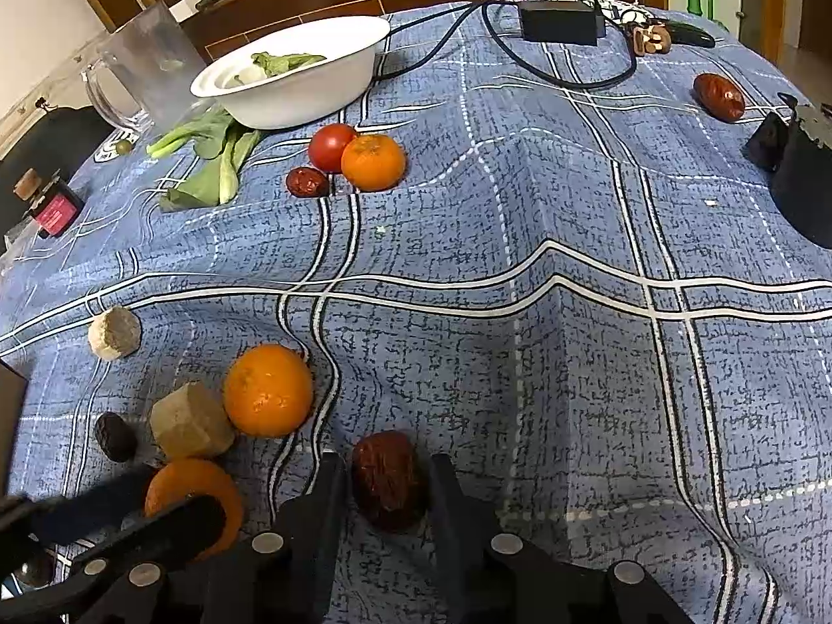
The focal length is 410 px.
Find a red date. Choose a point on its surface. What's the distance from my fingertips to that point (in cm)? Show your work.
Where the fingertips would meet: pixel (384, 470), depth: about 12.9 cm
Red date: pixel (389, 481), depth: about 11.5 cm
Ahead = object depth - fingertip depth = 11.5 - 12.9 = -1.4 cm
Right of the fingertips: about 0.1 cm
Down from the fingertips: about -0.1 cm
Straight-line distance = sqrt(ahead^2 + right^2 + down^2) = sqrt((-1.4)^2 + 0.1^2 + (-0.1)^2) = 1.4 cm
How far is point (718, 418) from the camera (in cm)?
10.2
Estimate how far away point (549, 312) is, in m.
0.121
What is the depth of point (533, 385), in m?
0.123
